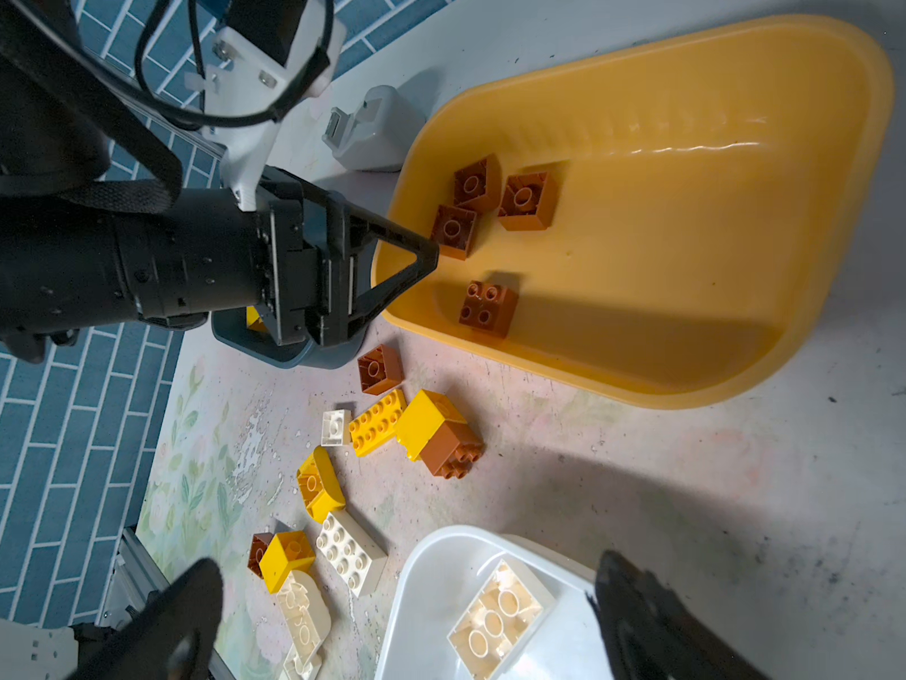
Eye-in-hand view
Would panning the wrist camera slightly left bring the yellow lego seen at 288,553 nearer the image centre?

yes

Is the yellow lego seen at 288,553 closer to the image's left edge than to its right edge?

yes

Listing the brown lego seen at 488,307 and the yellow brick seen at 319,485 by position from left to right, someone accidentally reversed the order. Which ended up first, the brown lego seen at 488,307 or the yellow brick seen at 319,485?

the brown lego

